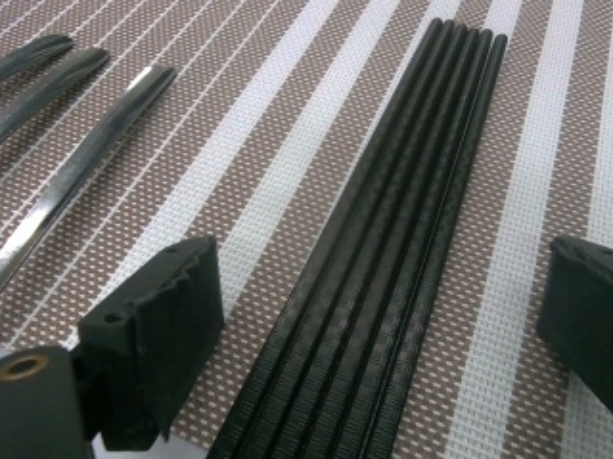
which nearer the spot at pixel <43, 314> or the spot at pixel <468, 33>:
The spot at pixel <43, 314>
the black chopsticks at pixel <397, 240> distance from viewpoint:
10.7 cm
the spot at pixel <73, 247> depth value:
11.9 cm
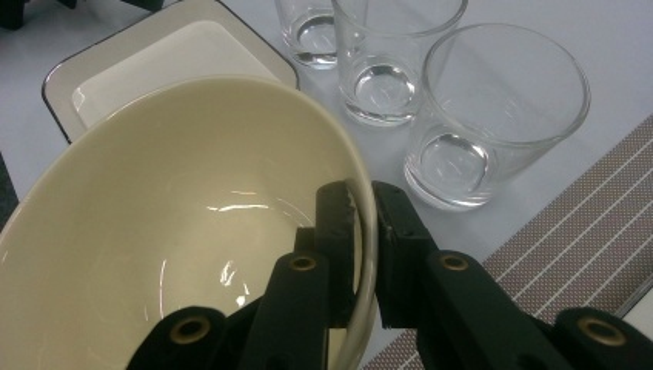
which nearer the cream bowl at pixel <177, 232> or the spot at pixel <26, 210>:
The spot at pixel <26, 210>
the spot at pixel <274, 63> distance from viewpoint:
25.0 cm
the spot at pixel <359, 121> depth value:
24.3 cm
